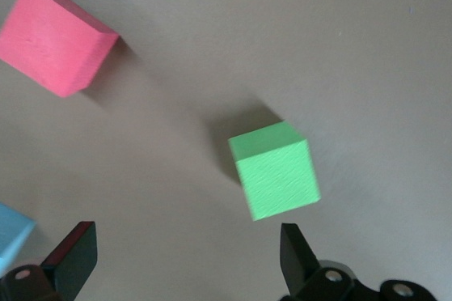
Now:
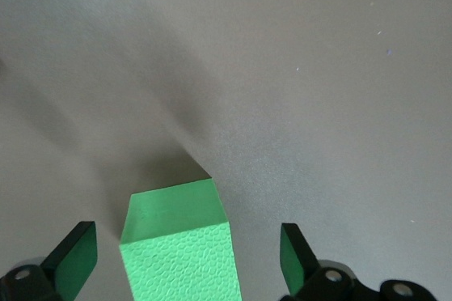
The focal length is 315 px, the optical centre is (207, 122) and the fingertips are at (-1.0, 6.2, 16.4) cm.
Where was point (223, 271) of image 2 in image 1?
[304, 174]
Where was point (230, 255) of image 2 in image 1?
[308, 163]
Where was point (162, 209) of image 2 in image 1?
[255, 141]
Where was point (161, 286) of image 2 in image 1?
[264, 187]
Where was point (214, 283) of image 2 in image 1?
[299, 183]
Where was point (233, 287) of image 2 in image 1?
[313, 185]
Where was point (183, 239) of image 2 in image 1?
[275, 154]
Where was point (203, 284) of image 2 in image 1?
[292, 184]
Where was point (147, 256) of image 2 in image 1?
[253, 168]
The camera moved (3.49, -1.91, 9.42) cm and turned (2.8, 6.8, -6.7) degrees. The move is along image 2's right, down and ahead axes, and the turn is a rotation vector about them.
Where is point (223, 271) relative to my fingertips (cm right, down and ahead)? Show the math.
In image 1: (304, 174)
Lens distortion: small
Without the rotation = (304, 174) rotated by (-2.8, -6.8, 6.7) degrees = (258, 197)
Disparity in y = 197 − 271 = -74 px
Pixels from centre = 197 − 122 = 75 px
Depth = (focal length × move down − pixels from centre × move ahead) ÷ disparity = (315 × (-1.91) − 75 × 9.42) ÷ (-74) = (-601.65 − 706.5) ÷ (-74) = -1308.15 ÷ (-74) = 17.7 cm
Right of the camera = (x − centre x) × depth ÷ focal length = (223 − 207) × 17.7 ÷ 315 = 0.9 cm
Down from the camera = (y − centre y) × depth ÷ focal length = (271 − 122) × 17.7 ÷ 315 = 8.4 cm
Offset = (right, down, depth) − fingertips = (0.9, 8.4, 17.7) − (-1.0, 6.2, 16.4) = (1.9, 2.2, 1.3) cm
Between the fingers? no
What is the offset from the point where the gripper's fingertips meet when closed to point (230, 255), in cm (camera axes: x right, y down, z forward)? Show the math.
In image 1: (308, 163)
Lens distortion: small
Without the rotation = (308, 163) rotated by (-2.8, -6.8, 6.7) degrees = (263, 186)
Disparity in y = 186 − 255 = -69 px
Pixels from centre = 186 − 122 = 64 px
Depth = (focal length × move down − pixels from centre × move ahead) ÷ disparity = (315 × (-1.91) − 64 × 9.42) ÷ (-69) = (-601.65 − 602.88) ÷ (-69) = -1204.53 ÷ (-69) = 17.5 cm
Right of the camera = (x − centre x) × depth ÷ focal length = (230 − 207) × 17.5 ÷ 315 = 1.3 cm
Down from the camera = (y − centre y) × depth ÷ focal length = (255 − 122) × 17.5 ÷ 315 = 7.4 cm
Offset = (right, down, depth) − fingertips = (1.3, 7.4, 17.5) − (-1.0, 6.2, 16.4) = (2.3, 1.2, 1.1) cm
Between the fingers? maybe
